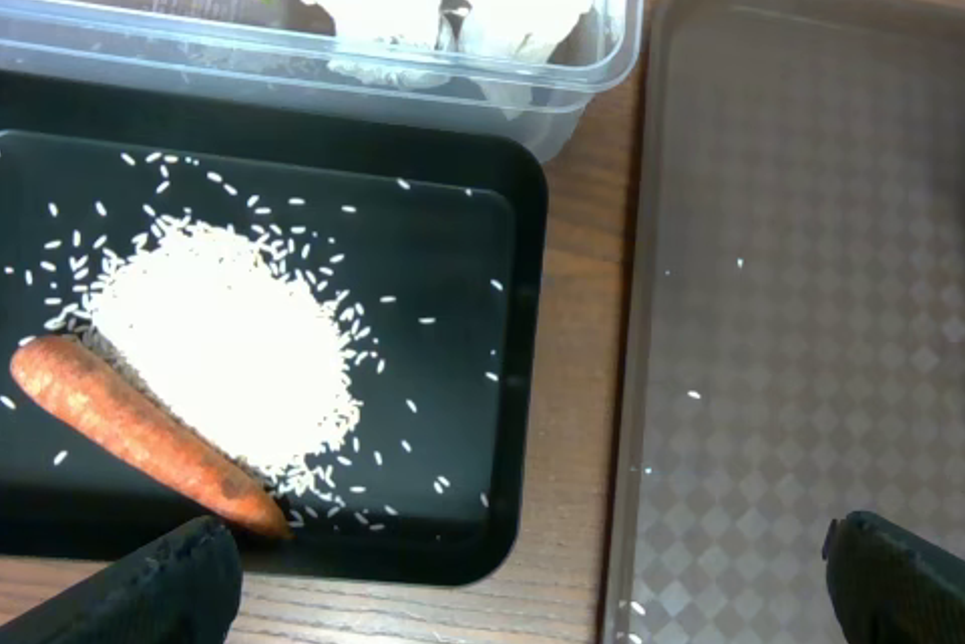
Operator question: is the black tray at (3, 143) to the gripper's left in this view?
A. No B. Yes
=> B
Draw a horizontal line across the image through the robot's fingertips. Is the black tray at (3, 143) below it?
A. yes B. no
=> B
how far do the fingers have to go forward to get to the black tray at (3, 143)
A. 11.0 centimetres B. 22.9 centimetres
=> B
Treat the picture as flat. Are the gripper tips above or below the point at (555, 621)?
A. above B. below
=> A
